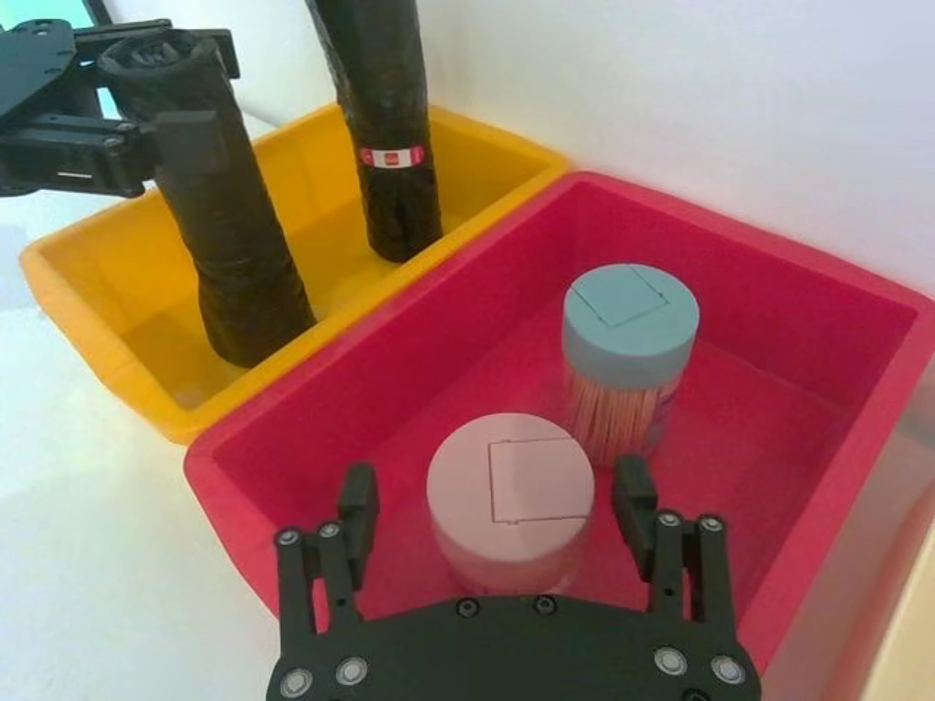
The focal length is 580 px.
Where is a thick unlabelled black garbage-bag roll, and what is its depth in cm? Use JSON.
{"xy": [161, 72], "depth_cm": 19.8}
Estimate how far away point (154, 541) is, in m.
0.244
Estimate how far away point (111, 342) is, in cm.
23.3
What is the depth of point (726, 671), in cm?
9.6
